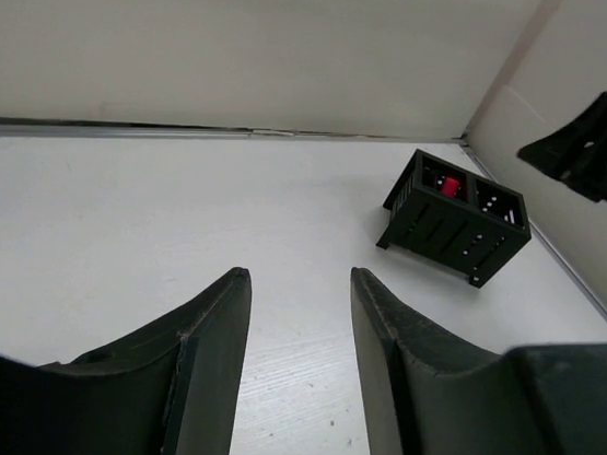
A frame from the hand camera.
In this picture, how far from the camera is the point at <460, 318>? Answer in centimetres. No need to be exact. 63 cm
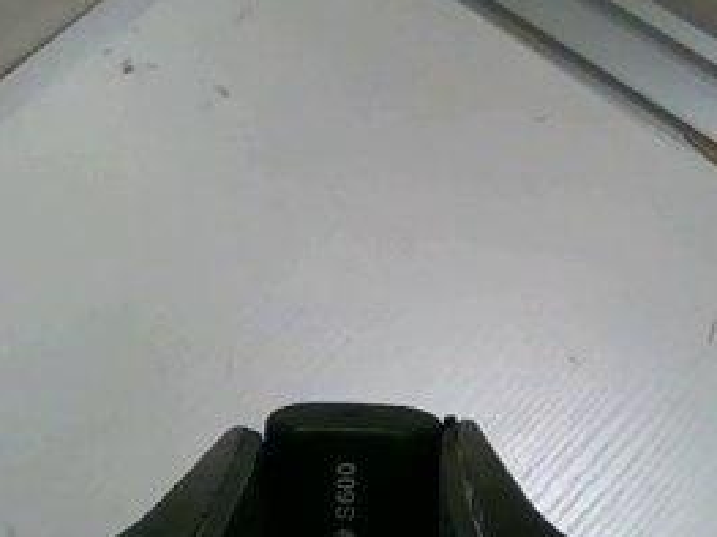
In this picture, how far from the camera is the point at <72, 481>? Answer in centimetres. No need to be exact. 36 cm
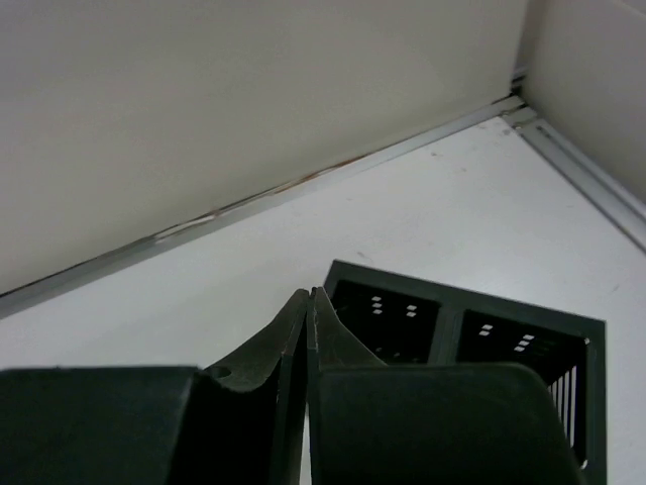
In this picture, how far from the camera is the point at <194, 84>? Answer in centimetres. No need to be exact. 42 cm
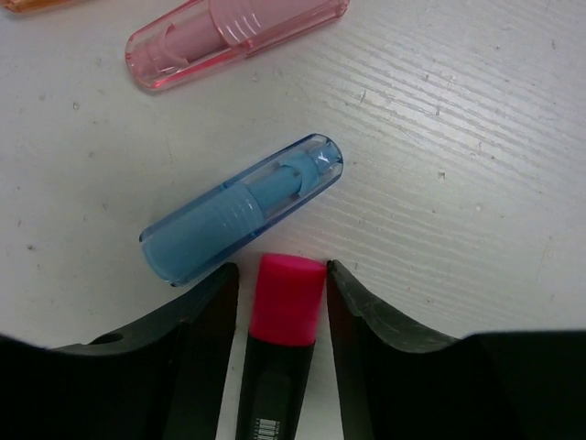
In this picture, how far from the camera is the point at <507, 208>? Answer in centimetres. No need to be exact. 15 cm
